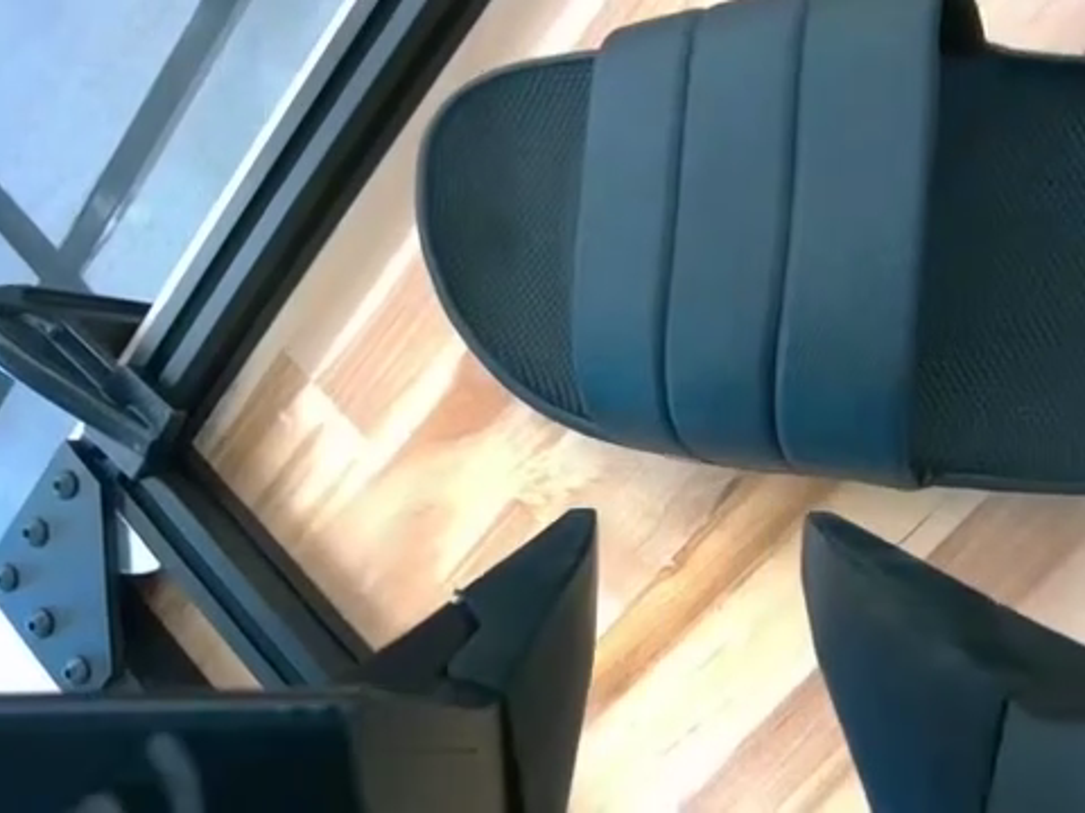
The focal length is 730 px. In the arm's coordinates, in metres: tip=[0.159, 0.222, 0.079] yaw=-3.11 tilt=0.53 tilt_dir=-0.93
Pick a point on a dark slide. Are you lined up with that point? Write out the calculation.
Dark slide: pixel (878, 249)
Spot straight below the gripper: (776, 513)
Error right in the image ≈ 0.026 m
Error up in the image ≈ 0.045 m
Image right, in the arm's axes = (cos(yaw), sin(yaw)) = (cos(-3.11), sin(-3.11)) = (-1.000, -0.032)
Image up, in the arm's axes = (-sin(yaw), cos(yaw)) = (0.032, -1.000)
Move = error right · image right + error up · image up = 0.026 · (-1.000, -0.032) + 0.045 · (0.032, -1.000) = (-0.025, -0.046) m
New position = tip + move = (0.159, 0.222) + (-0.025, -0.046) = (0.134, 0.176) m
Distance to move = √((-0.025)² + (-0.046)²) = 0.052 m
Lined up (within 0.02 m)? 0.052 ≥ 0.02, so no
